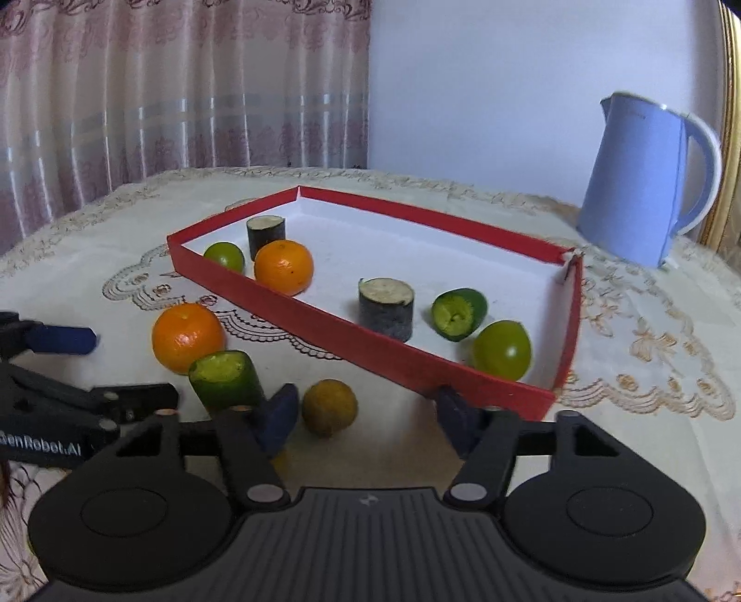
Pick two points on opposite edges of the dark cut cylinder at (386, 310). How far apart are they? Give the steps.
True span ≈ 3.1 cm
Endpoints: (359, 310), (413, 310)
Span in pixels = 413 - 359 = 54 px
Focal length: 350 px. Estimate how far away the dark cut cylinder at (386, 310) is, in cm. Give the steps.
Depth = focal length × true span / span in pixels = 350 × 3.1 / 54 = 20.1 cm
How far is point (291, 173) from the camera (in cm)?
59.2
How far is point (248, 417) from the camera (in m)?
0.090
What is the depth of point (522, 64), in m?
0.778
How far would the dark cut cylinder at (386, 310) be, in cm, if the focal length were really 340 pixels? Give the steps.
Depth = focal length × true span / span in pixels = 340 × 3.1 / 54 = 19.5 cm
